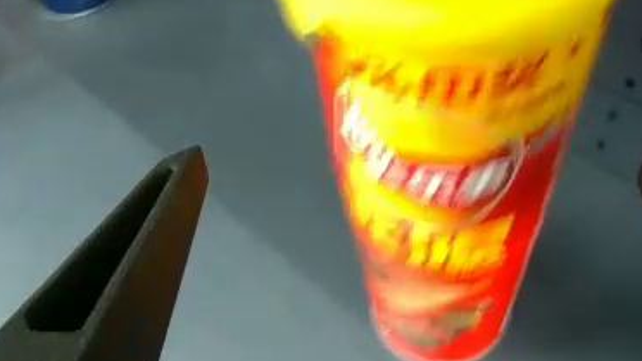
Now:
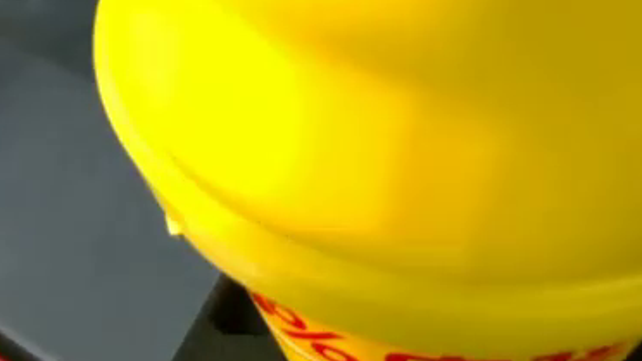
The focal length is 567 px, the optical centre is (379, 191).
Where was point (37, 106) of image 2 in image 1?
[56, 126]
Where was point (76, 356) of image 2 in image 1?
out of view
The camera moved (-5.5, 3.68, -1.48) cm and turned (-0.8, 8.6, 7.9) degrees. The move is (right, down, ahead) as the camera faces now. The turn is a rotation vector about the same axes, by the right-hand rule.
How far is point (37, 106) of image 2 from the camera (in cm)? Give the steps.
In image 1: (56, 126)
Lens distortion: small
With the camera's turn undone = (56, 126) rotated by (0.8, -8.6, -7.9) degrees = (-76, 167)
Disparity in x = -76 − 37 = -113 px
Pixels from centre = -76 − 379 = -455 px
Depth = (focal length × move right − pixels from centre × move ahead) ÷ disparity = (567 × (-5.5) − (-455) × (-1.48)) ÷ (-113) = (-3118.5 − 673.4) ÷ (-113) = -3791.9 ÷ (-113) = 33.6 cm
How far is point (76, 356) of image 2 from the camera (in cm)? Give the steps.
In image 1: out of view, so can't triangulate
Depth ≈ 25.4 cm
